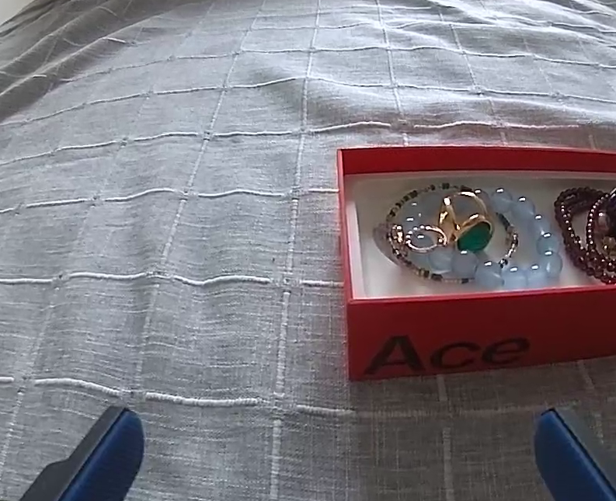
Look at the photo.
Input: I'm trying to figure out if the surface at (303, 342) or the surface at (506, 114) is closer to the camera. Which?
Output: the surface at (303, 342)
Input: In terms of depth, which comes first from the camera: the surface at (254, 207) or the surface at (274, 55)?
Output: the surface at (254, 207)
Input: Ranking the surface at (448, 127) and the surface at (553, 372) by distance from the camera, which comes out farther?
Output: the surface at (448, 127)
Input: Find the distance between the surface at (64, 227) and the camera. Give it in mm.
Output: about 295 millimetres
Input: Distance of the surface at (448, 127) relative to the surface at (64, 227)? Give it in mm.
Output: about 274 millimetres
